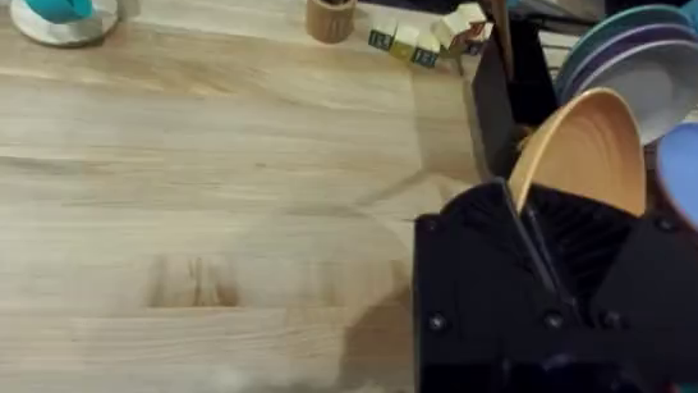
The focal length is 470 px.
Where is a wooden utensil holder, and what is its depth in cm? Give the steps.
Pixel: (330, 16)
Edge pixels: (308, 6), (353, 12)
Span in pixels = √((353 - 308)² + (12 - 6)²) = 45 px
True span ≈ 5.5 cm
Depth = focal length · true span / span in pixels = 470 · 5.5 / 45 = 57.4 cm
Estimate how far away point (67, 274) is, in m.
0.405
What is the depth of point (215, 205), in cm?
46.6
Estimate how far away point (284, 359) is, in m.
0.417
